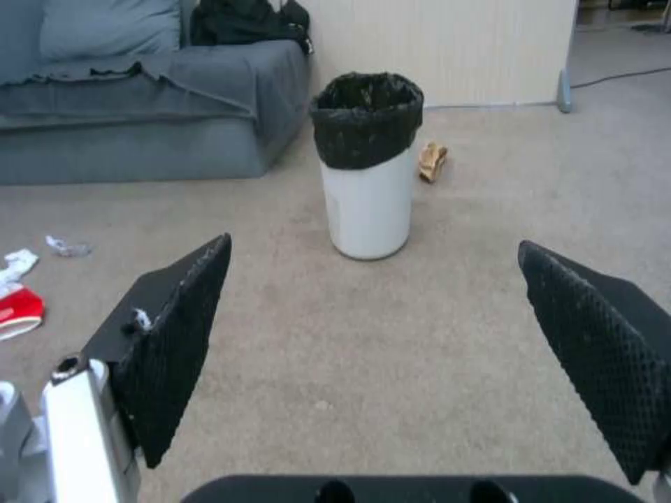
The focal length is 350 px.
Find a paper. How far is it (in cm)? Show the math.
Location: (433, 161)
Endpoints: (421, 179), (438, 145)
Span in the image = sqrt((438 - 421)^2 + (179 - 145)^2) = 38 px
Real span ≈ 12.3 cm
Depth = focal length * real span / span in the image = 350 * 12.3 / 38 = 113.3 cm
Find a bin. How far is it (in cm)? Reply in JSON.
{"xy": [368, 163], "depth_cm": 69.5}
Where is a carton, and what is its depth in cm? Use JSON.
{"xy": [19, 311], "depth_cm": 73.5}
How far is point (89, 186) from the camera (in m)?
1.317
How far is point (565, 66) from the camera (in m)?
1.541
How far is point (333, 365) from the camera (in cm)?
58.1
